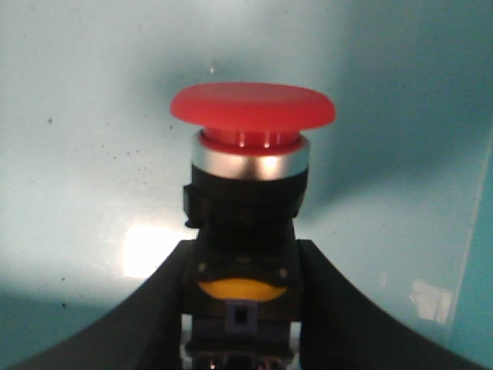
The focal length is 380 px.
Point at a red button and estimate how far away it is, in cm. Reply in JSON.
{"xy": [243, 115], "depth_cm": 7.9}
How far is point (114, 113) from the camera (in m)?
0.16
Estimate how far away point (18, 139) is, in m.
0.17
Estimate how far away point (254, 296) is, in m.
0.09
